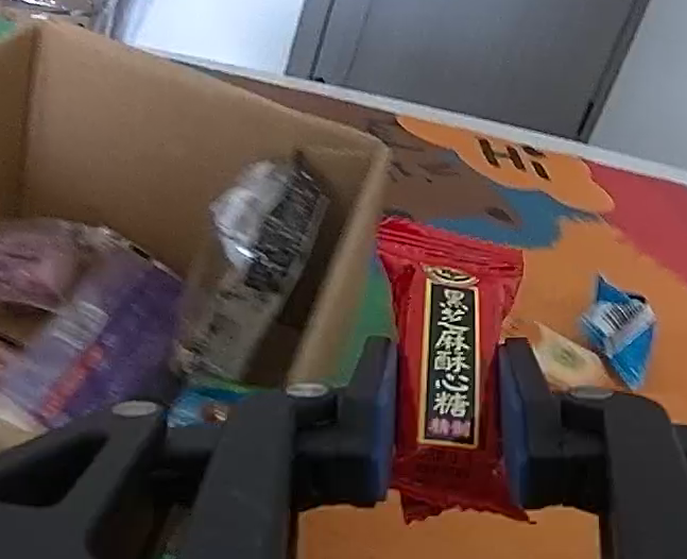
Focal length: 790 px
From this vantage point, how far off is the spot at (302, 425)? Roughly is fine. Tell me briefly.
The camera is 11 cm from the spot at (302, 425).
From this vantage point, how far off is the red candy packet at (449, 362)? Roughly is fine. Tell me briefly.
The camera is 15 cm from the red candy packet at (449, 362).
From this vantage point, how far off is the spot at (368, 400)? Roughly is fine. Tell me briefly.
The camera is 11 cm from the spot at (368, 400).
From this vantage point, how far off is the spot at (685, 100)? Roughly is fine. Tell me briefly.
The camera is 167 cm from the spot at (685, 100).
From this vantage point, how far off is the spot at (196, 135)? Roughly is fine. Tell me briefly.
The camera is 30 cm from the spot at (196, 135).
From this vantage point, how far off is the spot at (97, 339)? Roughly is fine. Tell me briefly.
The camera is 25 cm from the spot at (97, 339).
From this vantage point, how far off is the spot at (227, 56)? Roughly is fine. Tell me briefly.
Depth: 197 cm.
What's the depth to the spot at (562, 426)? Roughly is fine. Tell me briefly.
Around 11 cm.
